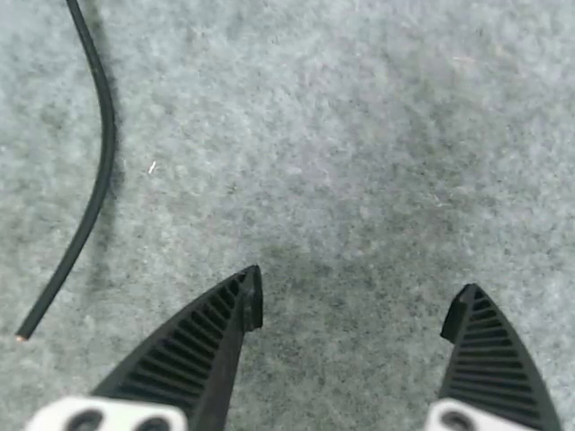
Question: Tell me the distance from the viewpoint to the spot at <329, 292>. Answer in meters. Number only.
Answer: 0.14

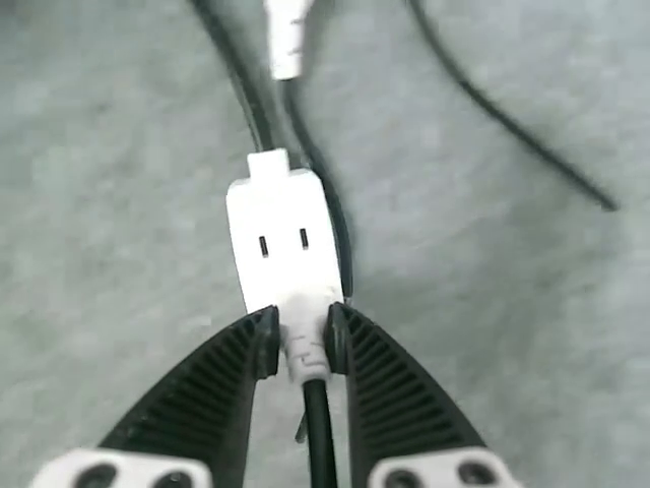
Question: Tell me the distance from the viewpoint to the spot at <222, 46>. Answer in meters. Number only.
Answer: 0.13

